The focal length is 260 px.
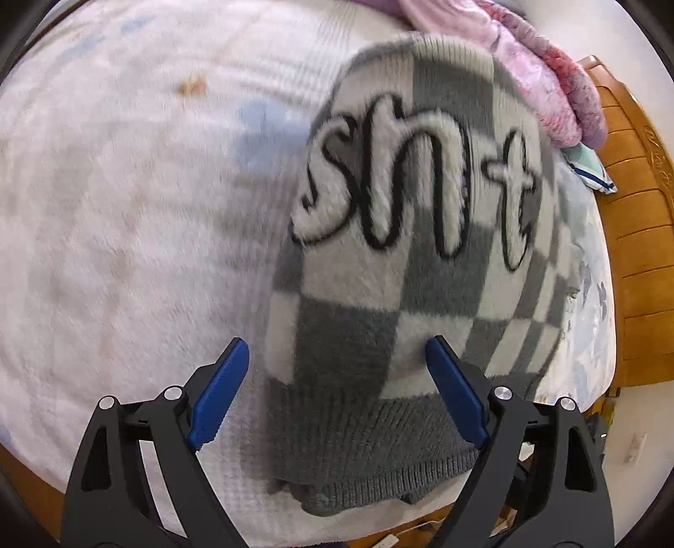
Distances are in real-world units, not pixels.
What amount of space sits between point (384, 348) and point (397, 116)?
100 millimetres

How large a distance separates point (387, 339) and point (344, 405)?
0.042 meters

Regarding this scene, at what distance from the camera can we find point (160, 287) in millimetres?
149

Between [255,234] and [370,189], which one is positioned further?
[255,234]

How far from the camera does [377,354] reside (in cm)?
11.2

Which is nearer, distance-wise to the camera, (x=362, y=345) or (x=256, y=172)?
(x=362, y=345)

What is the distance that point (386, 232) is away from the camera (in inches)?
3.91

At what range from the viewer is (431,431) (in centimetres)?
14.0

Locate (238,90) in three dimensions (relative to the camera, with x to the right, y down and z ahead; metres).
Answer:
(-0.085, -0.157, 0.170)

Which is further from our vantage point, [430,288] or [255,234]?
[255,234]

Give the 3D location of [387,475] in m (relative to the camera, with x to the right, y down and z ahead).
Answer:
(0.038, 0.151, 0.146)

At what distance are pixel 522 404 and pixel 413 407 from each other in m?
0.078

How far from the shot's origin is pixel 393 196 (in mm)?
97

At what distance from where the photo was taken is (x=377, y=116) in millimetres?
90

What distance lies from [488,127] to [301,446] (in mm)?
198

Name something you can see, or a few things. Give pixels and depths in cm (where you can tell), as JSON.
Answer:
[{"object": "grey-and-white checkered knit sweater", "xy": [404, 269], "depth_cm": 10.4}, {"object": "white bed cover", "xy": [126, 210]}, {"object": "wooden headboard", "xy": [632, 210]}]

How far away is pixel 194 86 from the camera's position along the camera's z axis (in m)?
0.154

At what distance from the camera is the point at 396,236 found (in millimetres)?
100
